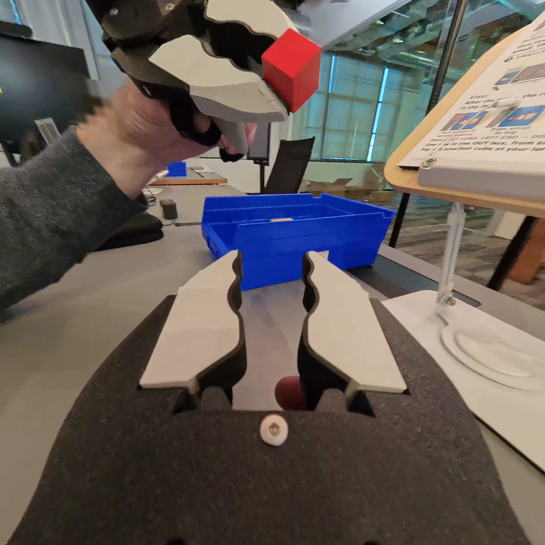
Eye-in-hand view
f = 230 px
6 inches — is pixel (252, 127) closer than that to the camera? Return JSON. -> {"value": false}
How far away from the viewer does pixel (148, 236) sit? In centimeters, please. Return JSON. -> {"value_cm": 49.9}
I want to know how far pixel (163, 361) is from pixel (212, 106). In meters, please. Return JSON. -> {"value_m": 0.137}
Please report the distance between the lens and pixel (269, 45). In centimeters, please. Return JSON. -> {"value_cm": 12.8}
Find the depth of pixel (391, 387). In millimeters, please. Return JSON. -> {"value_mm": 62}
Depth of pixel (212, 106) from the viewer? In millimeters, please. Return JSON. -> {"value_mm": 131}
